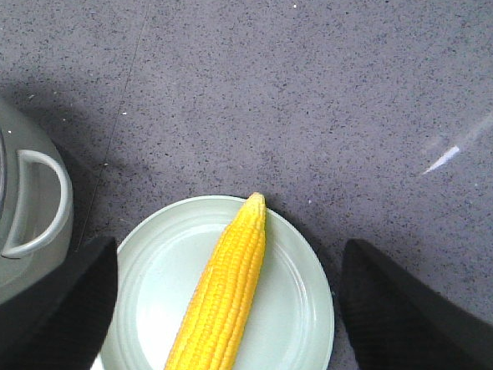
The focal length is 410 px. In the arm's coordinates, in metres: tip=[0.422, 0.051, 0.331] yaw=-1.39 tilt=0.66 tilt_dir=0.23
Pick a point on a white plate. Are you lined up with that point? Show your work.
White plate: at (163, 256)
Spot straight below the gripper: (237, 279)
Offset right in the image ≈ -0.068 m
Offset up in the image ≈ 0.019 m
Image right, in the arm's axes = (cos(yaw), sin(yaw)) = (cos(-1.39), sin(-1.39)) = (0.180, -0.984)
Image up, in the arm's axes = (-sin(yaw), cos(yaw)) = (0.984, 0.180)
Move = offset right * image right + offset up * image up = -0.068 * (0.180, -0.984) + 0.019 * (0.984, 0.180) = (0.006, 0.070) m
Target = tip + move = (0.422, 0.051) + (0.006, 0.070) = (0.428, 0.121) m
Length of the move = sqrt(0.006^2 + 0.070^2) = 0.070 m
Lined up (within 0.02 m)? 0.070 >= 0.02, so no
